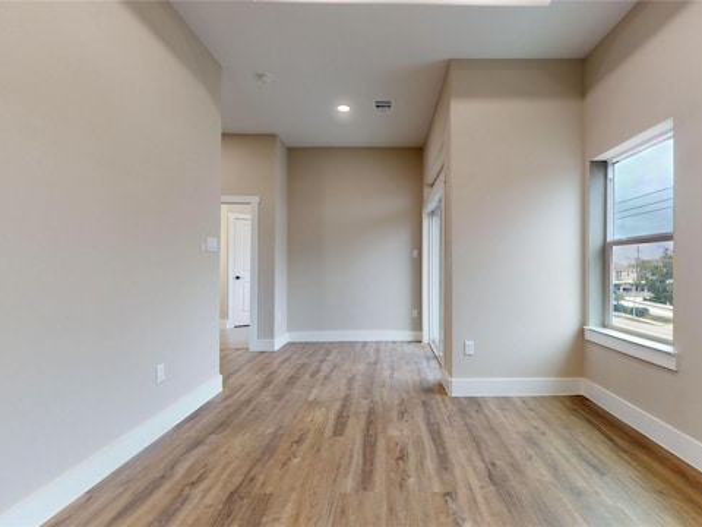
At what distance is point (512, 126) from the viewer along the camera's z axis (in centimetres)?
303

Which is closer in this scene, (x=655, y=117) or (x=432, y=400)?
(x=655, y=117)

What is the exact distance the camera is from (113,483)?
2.04 m

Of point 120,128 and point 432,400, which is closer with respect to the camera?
point 120,128

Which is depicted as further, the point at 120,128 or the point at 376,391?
the point at 376,391

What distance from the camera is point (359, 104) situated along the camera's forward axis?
4095 mm

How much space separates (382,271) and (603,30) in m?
3.74

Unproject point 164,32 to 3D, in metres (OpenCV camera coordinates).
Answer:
(-1.16, -1.46, 2.64)

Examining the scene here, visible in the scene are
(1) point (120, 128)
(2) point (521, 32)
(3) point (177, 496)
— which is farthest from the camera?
(2) point (521, 32)

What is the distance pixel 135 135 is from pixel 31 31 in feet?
2.23

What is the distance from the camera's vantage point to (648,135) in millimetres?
2260

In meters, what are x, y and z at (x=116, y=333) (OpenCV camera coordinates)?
(-1.21, 0.36, 2.22)

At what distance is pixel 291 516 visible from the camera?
5.48ft

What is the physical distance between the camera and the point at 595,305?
2871 millimetres

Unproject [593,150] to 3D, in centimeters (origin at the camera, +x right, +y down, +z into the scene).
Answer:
(187, -87, 282)

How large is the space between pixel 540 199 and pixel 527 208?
0.13 m

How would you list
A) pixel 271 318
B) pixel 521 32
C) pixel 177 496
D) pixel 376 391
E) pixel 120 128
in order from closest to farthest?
pixel 177 496
pixel 120 128
pixel 521 32
pixel 376 391
pixel 271 318

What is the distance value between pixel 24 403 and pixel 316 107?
3.47 m

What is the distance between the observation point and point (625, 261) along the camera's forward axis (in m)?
2.65

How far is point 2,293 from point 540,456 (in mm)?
2535

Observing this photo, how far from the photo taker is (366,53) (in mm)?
3086

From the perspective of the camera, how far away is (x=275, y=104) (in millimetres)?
4176

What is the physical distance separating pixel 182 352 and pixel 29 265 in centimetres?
131
